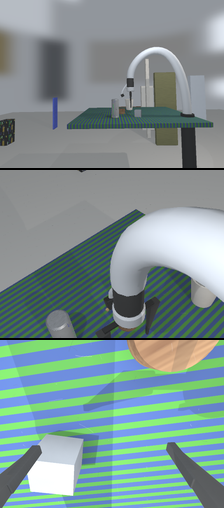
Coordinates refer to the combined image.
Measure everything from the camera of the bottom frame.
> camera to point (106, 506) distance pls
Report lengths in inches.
Approx. 9.2 in.
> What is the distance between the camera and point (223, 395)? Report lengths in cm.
Approx. 14.4 cm.
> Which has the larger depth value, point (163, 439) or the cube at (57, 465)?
Point (163, 439).
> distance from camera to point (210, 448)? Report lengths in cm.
Approx. 17.6 cm.
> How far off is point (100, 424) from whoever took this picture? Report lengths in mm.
Approx. 160 mm.
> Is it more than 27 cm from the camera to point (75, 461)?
Nope.
